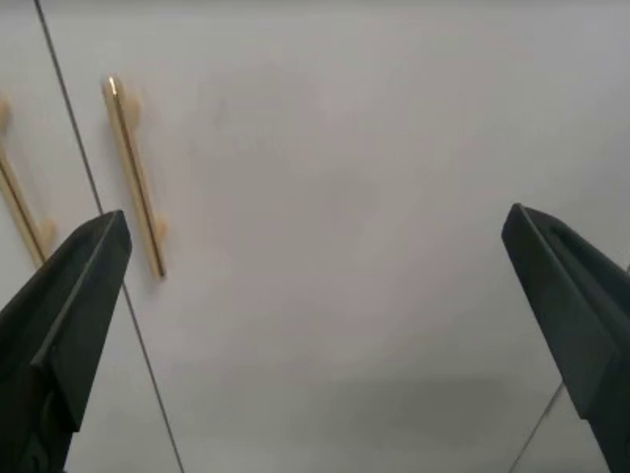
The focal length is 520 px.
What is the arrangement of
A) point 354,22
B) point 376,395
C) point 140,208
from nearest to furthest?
point 354,22 < point 140,208 < point 376,395

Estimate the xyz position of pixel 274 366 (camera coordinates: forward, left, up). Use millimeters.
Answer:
(454, 38, -116)

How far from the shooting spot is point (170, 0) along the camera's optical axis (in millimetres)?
242

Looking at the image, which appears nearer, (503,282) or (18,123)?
(18,123)

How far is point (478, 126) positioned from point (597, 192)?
10.6 cm

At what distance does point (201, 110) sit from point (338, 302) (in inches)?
7.39

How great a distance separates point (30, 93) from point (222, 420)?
0.368 m

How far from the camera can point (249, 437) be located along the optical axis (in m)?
0.540

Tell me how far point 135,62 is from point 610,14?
0.795ft

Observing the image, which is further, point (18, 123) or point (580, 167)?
point (580, 167)

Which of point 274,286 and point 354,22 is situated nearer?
point 354,22

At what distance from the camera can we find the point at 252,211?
33.2 centimetres

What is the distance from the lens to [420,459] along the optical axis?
599 mm

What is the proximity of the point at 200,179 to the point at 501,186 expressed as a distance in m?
0.192

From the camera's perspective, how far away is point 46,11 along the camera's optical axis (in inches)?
9.43

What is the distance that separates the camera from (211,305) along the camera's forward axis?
1.290ft

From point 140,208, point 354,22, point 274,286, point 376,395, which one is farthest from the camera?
point 376,395

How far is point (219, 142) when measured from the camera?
0.972 feet

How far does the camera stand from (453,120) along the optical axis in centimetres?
30.0

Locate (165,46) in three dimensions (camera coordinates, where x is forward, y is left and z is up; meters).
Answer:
(0.256, 0.077, 0.097)

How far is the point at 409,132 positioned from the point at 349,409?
315 mm

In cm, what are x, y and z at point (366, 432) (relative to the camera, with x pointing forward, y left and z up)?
(54.7, -5.5, -21.1)

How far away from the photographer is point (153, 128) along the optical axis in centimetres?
28.6
